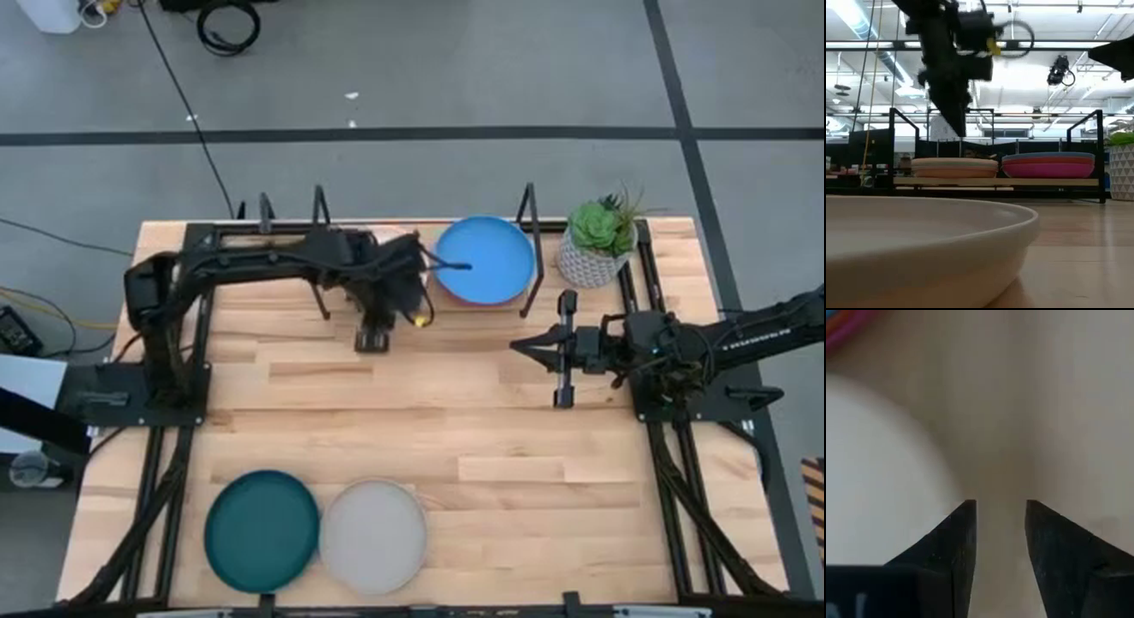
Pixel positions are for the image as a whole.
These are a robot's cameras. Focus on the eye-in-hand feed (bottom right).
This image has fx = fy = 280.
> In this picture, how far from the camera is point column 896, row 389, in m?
That's 0.214 m.
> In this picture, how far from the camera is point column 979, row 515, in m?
That's 0.212 m.
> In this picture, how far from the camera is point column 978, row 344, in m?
That's 0.205 m.
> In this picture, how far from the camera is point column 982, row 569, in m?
That's 0.216 m.
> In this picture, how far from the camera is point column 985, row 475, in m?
That's 0.211 m.
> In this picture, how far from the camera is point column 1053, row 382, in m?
That's 0.200 m.
